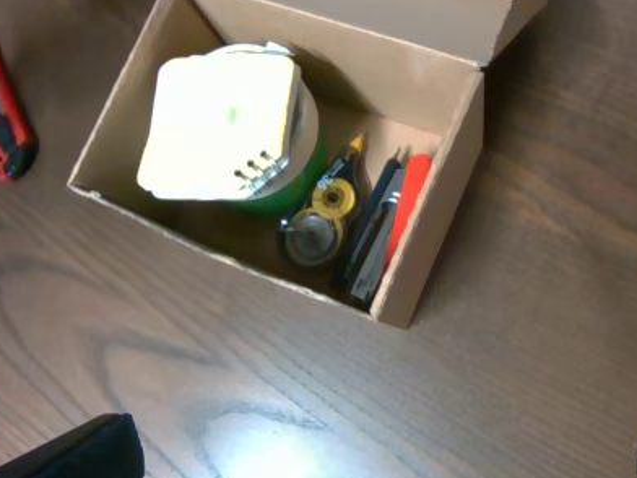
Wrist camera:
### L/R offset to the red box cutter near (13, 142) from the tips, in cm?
left by 29.4

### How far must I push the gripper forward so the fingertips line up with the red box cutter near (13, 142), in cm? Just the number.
33.5

